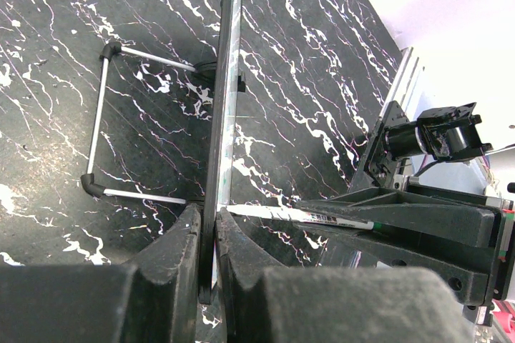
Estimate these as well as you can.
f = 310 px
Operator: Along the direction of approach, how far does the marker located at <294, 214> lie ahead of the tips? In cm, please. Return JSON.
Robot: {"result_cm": 5.4}
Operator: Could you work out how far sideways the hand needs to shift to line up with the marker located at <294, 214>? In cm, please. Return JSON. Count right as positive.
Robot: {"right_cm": 7.0}
